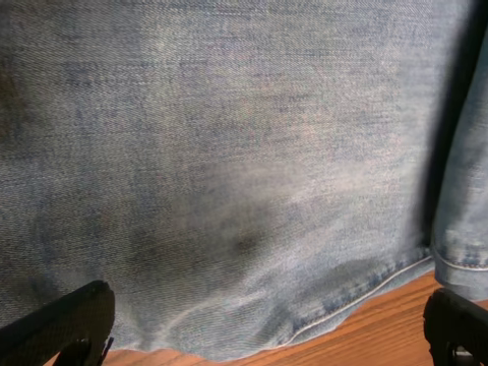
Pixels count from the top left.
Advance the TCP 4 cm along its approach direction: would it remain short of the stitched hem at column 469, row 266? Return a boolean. true
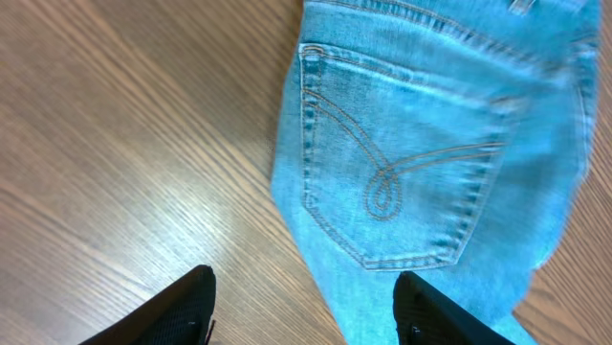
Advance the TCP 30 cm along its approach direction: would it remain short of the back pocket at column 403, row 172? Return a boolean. false
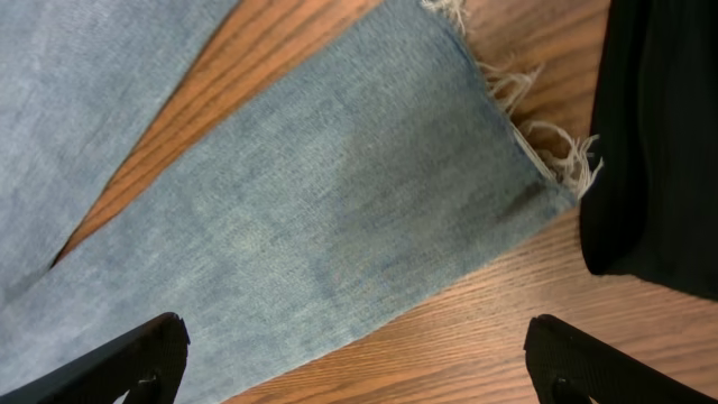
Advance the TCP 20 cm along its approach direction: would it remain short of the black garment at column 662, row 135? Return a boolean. false
